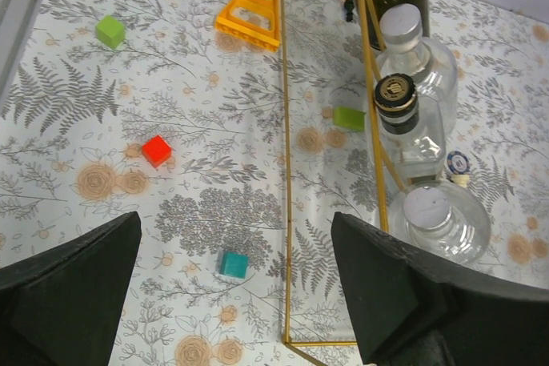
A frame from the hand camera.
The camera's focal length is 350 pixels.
Suppose the picture is rotated 360 degrees. Which side of the gripper would the red cube at pixel column 157, row 151 then be on, left or right?
left

If this photo were flipped upside down, would the orange triangle appear above the teal cube at pixel column 234, row 261?
no

To shift a zoomed-in viewing window from the orange triangle over to the green cube at pixel column 110, row 27, would the window move right or left?
left

Suppose the red cube at pixel column 157, row 151 gets towed away from the orange triangle. Which side of the red cube at pixel column 157, row 151 is at the front, left or right?
left

If a pointer landed on the green cube at pixel column 110, row 27 when it was meant for the teal cube at pixel column 234, row 261, which direction would correct it, right or left?
right

